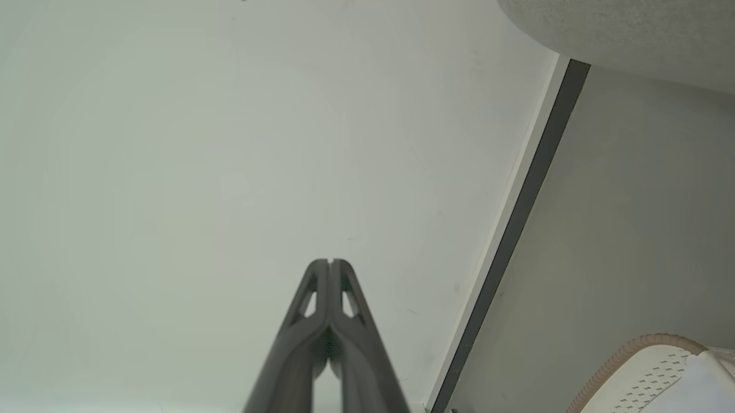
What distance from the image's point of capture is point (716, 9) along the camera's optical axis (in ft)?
0.60

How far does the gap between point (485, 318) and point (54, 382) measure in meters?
1.16

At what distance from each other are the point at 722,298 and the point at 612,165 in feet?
0.83

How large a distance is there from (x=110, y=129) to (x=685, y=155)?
2.871 feet

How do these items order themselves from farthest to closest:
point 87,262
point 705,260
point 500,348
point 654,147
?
point 500,348 → point 87,262 → point 654,147 → point 705,260

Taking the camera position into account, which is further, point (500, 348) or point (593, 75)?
point (500, 348)

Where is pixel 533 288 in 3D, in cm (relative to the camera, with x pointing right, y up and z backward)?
(34.4, -17.3, -76.4)

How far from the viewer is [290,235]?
0.74 metres

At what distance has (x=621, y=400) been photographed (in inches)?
16.73

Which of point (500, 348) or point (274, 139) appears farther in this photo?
point (500, 348)

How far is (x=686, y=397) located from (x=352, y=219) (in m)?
0.56

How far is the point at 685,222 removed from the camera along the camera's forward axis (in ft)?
1.61

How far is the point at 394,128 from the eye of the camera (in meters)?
0.68

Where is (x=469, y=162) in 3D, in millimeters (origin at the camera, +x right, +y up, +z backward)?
(197, 84, -733)

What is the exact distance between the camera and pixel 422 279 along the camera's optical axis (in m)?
0.84

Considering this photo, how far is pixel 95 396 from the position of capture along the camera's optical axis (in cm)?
86.6

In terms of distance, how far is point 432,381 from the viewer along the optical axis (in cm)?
102.4

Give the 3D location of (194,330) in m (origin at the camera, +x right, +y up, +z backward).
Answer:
(-0.422, -0.301, -0.818)

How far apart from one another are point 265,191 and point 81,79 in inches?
13.73

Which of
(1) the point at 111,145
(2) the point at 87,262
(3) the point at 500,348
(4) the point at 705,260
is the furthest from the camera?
(3) the point at 500,348

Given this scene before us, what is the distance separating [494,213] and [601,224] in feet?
0.69

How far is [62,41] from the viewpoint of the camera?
20.96 inches

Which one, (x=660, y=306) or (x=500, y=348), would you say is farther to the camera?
(x=500, y=348)
